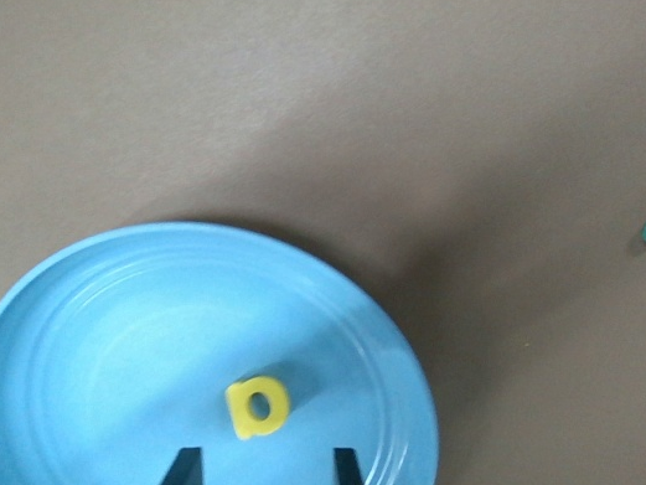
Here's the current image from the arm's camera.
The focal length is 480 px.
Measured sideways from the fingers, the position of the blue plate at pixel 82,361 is 0.083 metres to the left.
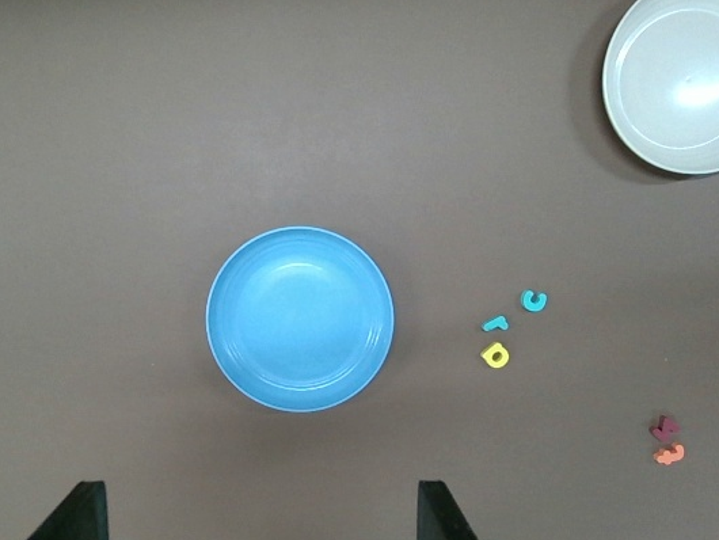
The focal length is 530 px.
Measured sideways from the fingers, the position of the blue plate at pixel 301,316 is 0.015 metres to the right.
